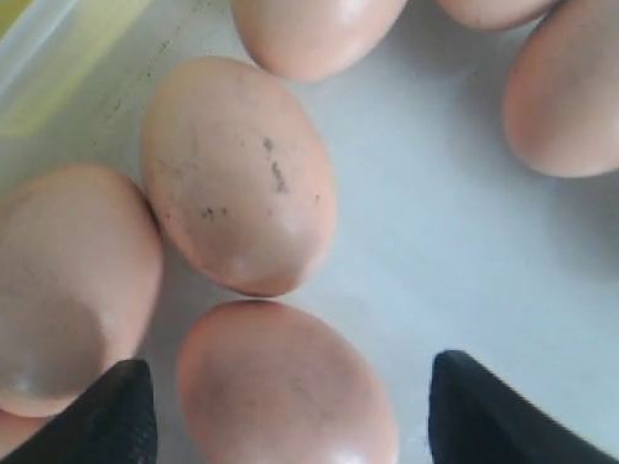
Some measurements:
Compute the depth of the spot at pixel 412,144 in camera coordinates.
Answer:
18.4 cm
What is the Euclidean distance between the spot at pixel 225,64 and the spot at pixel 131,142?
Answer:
4.6 cm
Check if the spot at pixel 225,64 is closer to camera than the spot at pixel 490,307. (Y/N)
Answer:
Y
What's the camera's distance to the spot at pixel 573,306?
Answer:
19.2 cm
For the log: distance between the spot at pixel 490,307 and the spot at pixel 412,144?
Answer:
5.5 cm
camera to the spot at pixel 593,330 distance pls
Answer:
19.3 cm
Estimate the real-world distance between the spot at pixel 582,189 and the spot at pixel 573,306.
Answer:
3.6 cm
